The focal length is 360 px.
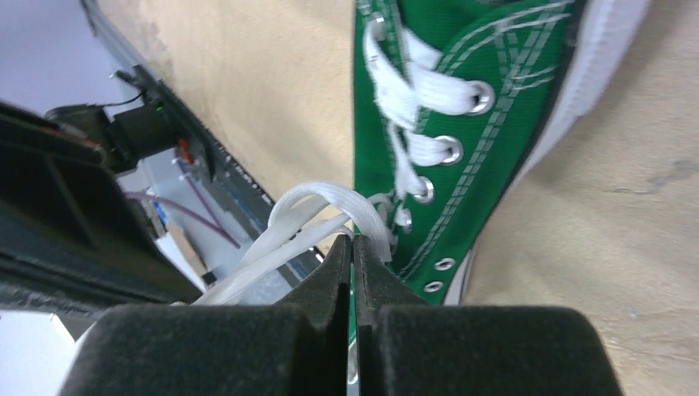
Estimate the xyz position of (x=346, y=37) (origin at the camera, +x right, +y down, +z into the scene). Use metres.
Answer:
(-0.005, -0.086, 0.185)

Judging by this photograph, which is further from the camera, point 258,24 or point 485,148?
point 258,24

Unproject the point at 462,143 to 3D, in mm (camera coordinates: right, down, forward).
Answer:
(31, -18, 103)

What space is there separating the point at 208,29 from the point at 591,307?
0.329m

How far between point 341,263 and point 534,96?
0.071m

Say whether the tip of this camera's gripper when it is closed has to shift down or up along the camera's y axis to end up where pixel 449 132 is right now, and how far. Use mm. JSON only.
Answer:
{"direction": "up", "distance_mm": 36}

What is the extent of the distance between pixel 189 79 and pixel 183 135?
10.0 centimetres

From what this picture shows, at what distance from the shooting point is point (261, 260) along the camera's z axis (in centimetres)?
14.3

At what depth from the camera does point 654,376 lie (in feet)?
0.480

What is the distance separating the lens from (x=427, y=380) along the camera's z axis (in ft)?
0.099

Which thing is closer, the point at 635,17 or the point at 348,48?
the point at 635,17

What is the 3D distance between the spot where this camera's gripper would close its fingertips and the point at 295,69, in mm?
137

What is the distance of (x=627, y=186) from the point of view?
0.396 feet

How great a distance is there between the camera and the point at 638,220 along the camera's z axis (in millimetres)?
123

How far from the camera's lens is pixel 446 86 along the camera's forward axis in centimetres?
9.6

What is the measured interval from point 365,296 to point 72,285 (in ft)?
0.303

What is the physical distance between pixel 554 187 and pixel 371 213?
0.239 feet

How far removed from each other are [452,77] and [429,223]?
49mm

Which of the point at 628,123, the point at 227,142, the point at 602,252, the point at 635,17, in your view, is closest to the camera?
the point at 635,17

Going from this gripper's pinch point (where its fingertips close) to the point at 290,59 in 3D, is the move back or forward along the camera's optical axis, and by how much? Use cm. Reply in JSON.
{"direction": "forward", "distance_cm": 8.2}

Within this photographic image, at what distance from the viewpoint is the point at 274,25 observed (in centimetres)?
22.7

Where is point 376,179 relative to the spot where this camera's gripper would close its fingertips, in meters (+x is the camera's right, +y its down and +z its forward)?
(0.011, -0.027, 0.021)

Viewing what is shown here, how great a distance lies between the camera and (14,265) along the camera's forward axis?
0.336 ft

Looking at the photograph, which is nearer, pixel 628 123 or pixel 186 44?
pixel 628 123

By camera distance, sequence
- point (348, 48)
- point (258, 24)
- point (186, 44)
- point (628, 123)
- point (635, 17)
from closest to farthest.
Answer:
point (635, 17), point (628, 123), point (348, 48), point (258, 24), point (186, 44)

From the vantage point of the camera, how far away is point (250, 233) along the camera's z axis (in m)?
0.462

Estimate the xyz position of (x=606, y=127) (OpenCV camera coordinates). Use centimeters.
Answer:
(8.3, -2.5, 11.7)
